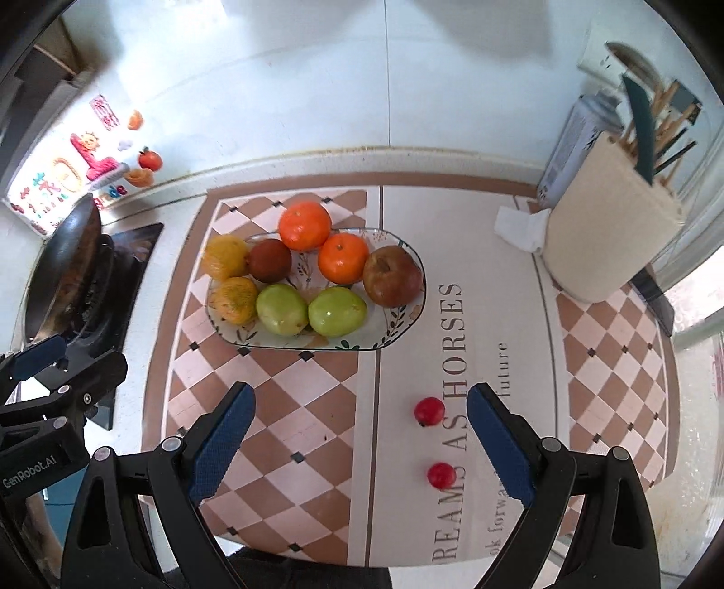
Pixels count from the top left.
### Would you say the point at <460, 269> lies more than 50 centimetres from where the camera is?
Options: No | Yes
No

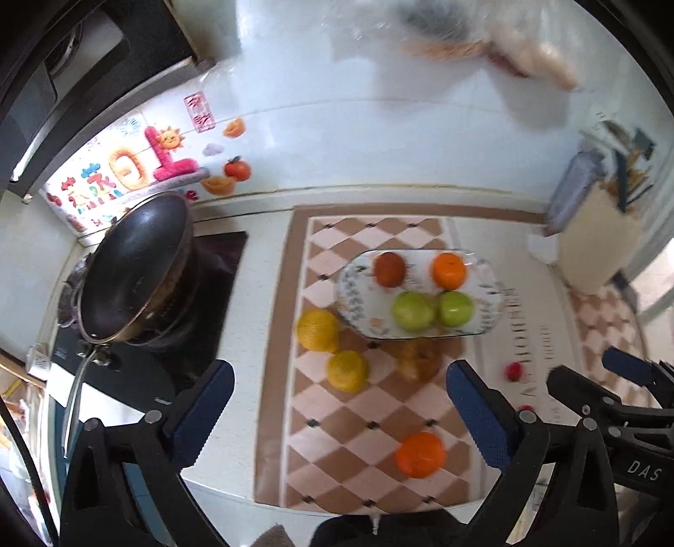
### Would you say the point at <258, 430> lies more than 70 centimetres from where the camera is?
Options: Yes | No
No

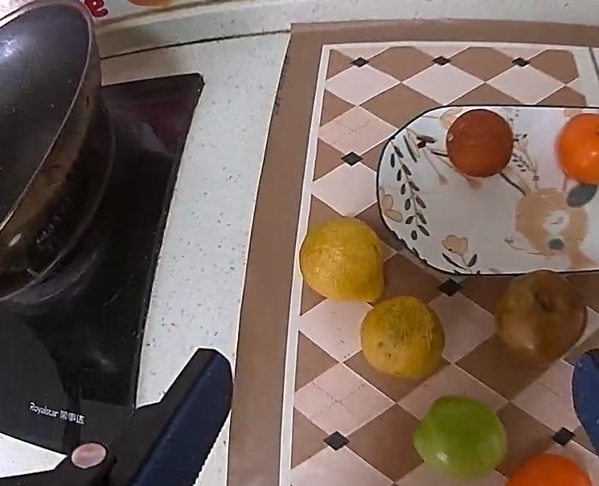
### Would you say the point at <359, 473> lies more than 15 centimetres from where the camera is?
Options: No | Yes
Yes

